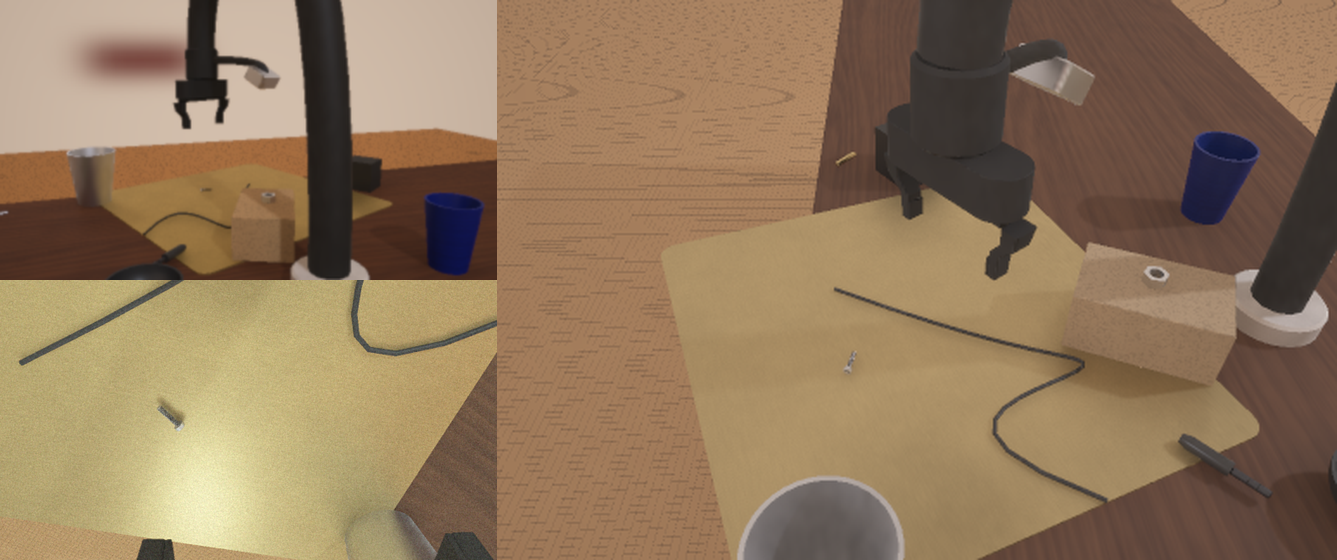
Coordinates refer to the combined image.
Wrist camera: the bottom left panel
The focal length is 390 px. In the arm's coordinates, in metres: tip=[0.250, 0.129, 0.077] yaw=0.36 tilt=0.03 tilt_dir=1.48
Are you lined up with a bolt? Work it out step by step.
Bolt: pixel (171, 418)
Spot straight below the gripper: (260, 344)
Gap right in the image: about -0.061 m
Gap up in the image: about -0.052 m
Image right, in the arm's axes = (cos(yaw), sin(yaw)) = (cos(0.36), sin(0.36)) = (0.936, 0.352)
Image up, in the arm's axes = (-sin(yaw), cos(yaw)) = (-0.352, 0.936)
Move = gap right * image right + gap up * image up = -0.061 * (0.936, 0.352) + (-0.052) * (-0.352, 0.936) = (-0.039, -0.070) m
Goal = tip + move = (0.250, 0.129) + (-0.039, -0.070) = (0.211, 0.059) m
Length of the move = sqrt((-0.039)^2 + (-0.070)^2) = 0.080 m
Lined up (within 0.02 m)? 0.080 >= 0.02, so no
